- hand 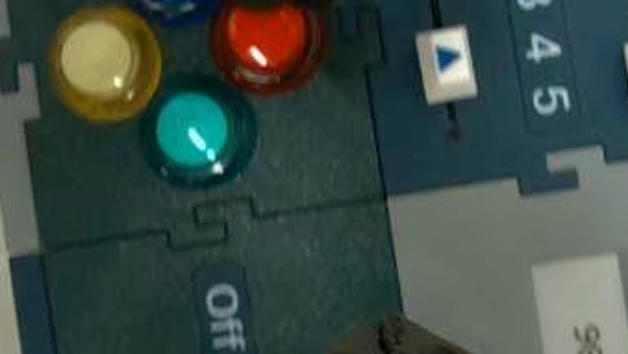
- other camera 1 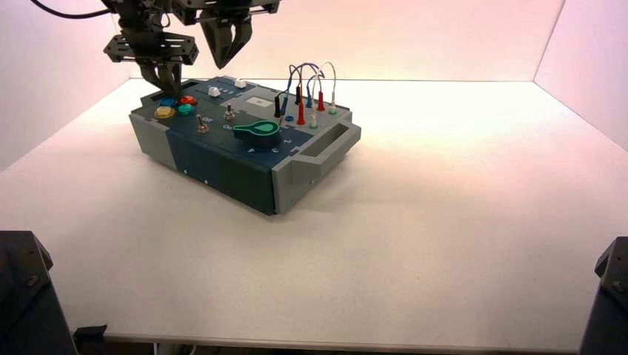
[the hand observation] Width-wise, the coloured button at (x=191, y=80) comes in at 3.0cm.
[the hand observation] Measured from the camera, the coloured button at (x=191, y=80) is 22.1cm away.
